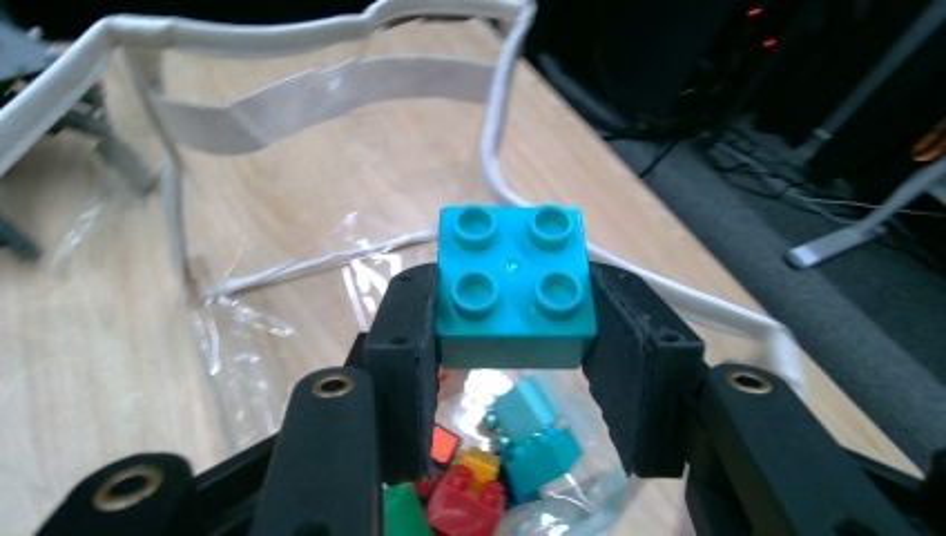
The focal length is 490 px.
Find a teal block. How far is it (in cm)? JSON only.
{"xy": [514, 322], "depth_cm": 8.3}
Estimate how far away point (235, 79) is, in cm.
46.6
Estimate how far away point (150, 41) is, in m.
0.154
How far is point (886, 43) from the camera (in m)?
1.579
